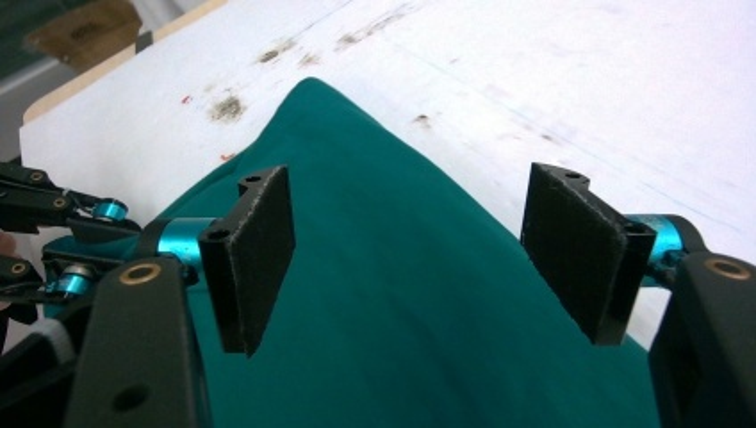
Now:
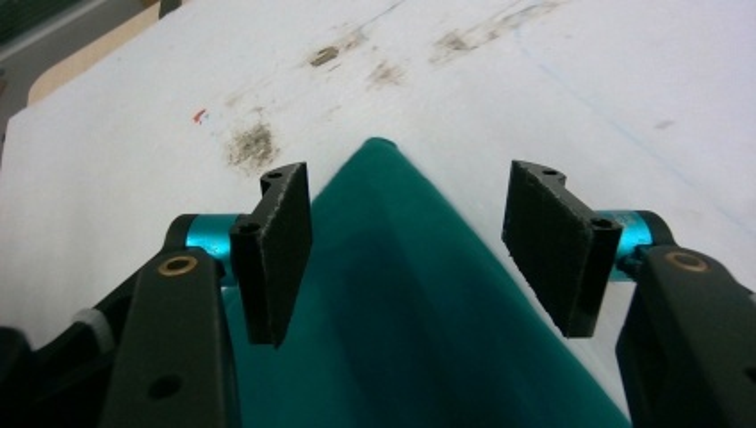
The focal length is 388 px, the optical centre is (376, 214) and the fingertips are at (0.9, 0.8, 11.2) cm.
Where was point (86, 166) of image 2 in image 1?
[100, 142]
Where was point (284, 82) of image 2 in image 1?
[244, 73]
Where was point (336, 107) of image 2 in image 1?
[279, 81]
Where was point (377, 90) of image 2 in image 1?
[304, 68]
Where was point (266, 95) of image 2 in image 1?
[233, 81]
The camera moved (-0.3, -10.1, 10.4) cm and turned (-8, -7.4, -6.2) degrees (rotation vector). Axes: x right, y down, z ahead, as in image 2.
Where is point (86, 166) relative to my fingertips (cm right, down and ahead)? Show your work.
Same point in image 1: (100, 142)
Lens distortion: small
Corrected for the turn = (100, 142) rotated by (8, 7.4, 6.2) degrees = (172, 66)
Parallax in y = 66 − 166 = -100 px
Pixels from centre = 66 − 214 = -148 px
Depth = (focal length × move down − pixels from centre × move ahead) / parallax = (388 × (-10.1) − (-148) × 10.4) / (-100) = (-3918.8 − (-1539.2)) / (-100) = -2379.6 / (-100) = 23.8 cm
Right of the camera ≈ -18.0 cm
Down from the camera ≈ -3.0 cm
From the fingertips = (right, down, depth) − fingertips = (-18.0, -3.0, 23.8) − (0.9, 0.8, 11.2) = (-18.9, -3.8, 12.6) cm
Would the fingertips close on that exact spot? no
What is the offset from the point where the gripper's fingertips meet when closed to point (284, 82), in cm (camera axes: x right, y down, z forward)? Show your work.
Same point in image 1: (244, 73)
Lens distortion: small
Corrected for the turn = (244, 73) rotated by (8, 7.4, 6.2) degrees = (310, 2)
Parallax in y = 2 − 82 = -80 px
Pixels from centre = 2 − 214 = -212 px
Depth = (focal length × move down − pixels from centre × move ahead) / parallax = (388 × (-10.1) − (-212) × 10.4) / (-80) = (-3918.8 − (-2204.8)) / (-80) = -1714 / (-80) = 21.4 cm
Right of the camera = (x − centre x) × depth / focal length = (284 − 376) × 21.4 / 388 = -5.1 cm
Down from the camera = (y − centre y) × depth / focal length = (82 − 214) × 21.4 / 388 = -7.3 cm
From the fingertips = (right, down, depth) − fingertips = (-5.1, -7.3, 21.4) − (0.9, 0.8, 11.2) = (-6.0, -8.1, 10.2) cm
Would the fingertips close on that exact spot? no
